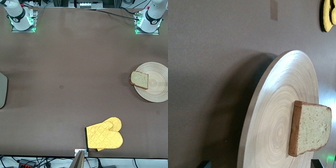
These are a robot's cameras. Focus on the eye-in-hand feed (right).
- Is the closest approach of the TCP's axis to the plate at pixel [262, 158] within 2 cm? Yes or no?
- No.
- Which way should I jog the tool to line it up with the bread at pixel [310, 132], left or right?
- Right.
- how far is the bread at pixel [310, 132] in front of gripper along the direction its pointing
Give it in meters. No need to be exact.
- 0.21 m.
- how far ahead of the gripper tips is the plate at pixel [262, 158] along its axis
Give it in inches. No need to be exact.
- 4 in.
